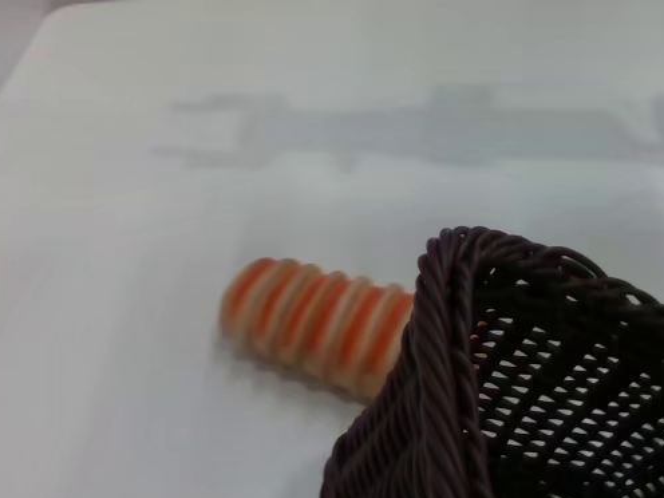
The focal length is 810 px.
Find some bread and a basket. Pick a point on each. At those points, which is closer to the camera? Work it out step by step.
Bread: at (316, 321), depth: about 44.8 cm
Basket: at (505, 441), depth: about 40.2 cm
Depths: 40.2 < 44.8
Closer: basket
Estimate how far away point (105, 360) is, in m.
0.51
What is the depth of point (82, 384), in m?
0.49
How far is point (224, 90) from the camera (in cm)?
68.8
